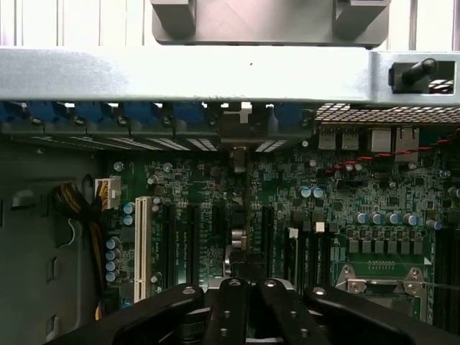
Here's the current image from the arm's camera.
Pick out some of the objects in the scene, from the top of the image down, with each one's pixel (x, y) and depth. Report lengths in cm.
- white power connector: [113, 192], 21.9 cm
- black cable bundle: [67, 198], 17.2 cm
- white pci slot: [143, 205], 22.5 cm
- green computer motherboard: [302, 215], 23.1 cm

